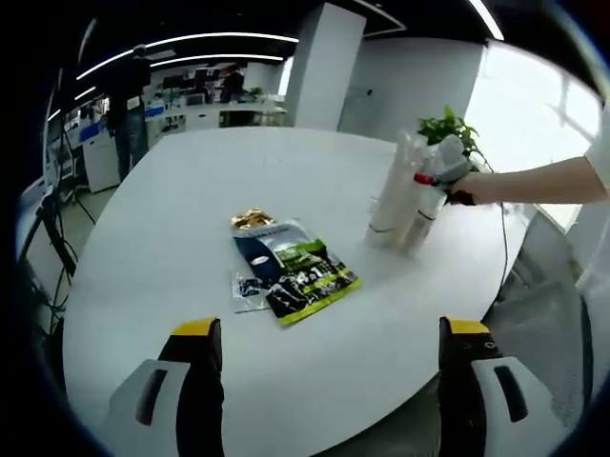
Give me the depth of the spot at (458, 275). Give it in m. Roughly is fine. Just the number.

0.31

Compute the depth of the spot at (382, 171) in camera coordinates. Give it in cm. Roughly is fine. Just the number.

67

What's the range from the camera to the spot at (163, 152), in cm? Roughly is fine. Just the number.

50

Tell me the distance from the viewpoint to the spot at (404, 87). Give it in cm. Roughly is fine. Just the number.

212

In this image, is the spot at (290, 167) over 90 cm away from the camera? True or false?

False.

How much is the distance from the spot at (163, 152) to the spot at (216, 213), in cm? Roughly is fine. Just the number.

50

